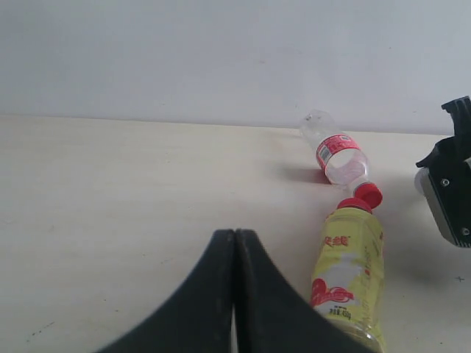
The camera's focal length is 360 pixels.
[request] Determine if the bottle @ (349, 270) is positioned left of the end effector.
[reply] no
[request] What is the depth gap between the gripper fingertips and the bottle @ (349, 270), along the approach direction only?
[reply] approx. 15.7 centimeters
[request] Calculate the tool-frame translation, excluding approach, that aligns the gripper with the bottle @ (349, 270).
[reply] right by 9.6 centimeters, then down by 12.5 centimeters
